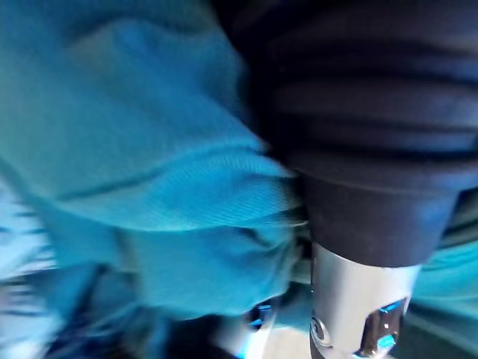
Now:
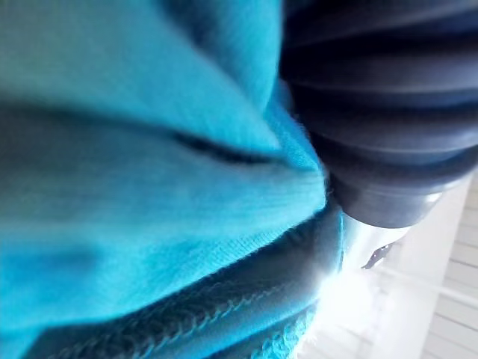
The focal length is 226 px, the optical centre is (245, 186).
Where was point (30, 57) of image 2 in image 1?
out of view
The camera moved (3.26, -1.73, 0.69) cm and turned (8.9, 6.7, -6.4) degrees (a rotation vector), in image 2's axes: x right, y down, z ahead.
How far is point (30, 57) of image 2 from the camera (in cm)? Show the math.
In image 1: out of view, so can't triangulate
Depth by eye ≈ 3.2 cm
